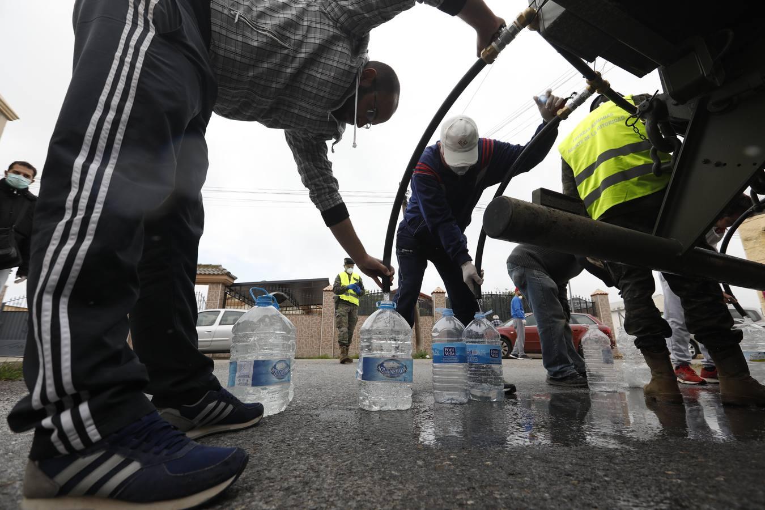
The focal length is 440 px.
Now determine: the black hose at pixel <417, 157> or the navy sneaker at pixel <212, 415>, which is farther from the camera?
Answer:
Probably the black hose.
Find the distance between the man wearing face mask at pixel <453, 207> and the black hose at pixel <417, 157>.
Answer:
My estimate is 0.4m.
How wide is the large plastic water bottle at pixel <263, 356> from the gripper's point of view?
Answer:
About 0.2m, judging by the image.
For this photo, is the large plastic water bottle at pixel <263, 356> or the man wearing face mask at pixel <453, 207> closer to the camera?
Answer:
The large plastic water bottle, I think.
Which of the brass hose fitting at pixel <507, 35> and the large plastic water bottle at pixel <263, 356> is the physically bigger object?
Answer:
bigger is the large plastic water bottle
